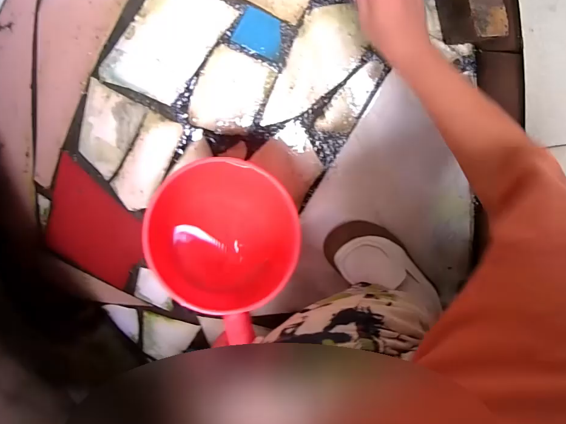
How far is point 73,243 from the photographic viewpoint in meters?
0.63

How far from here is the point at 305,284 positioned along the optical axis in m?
0.62

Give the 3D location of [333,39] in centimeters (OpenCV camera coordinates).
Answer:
(6.9, -23.9, 47.6)

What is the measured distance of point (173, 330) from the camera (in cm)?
68.9

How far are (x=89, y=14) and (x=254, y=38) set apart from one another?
0.28 meters

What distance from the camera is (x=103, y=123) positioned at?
541 mm

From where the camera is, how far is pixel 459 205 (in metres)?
0.55

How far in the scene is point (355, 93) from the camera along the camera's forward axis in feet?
1.65

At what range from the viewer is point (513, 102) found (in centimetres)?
39.1

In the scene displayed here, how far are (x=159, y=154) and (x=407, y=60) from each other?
1.269 ft

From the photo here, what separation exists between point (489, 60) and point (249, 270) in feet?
1.46

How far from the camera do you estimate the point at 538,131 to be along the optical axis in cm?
37.2

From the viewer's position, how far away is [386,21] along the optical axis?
33.9 centimetres

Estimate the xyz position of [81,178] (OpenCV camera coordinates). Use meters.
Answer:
(-0.351, -0.050, 0.580)

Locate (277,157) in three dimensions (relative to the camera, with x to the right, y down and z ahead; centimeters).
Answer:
(-0.8, -7.9, 54.3)
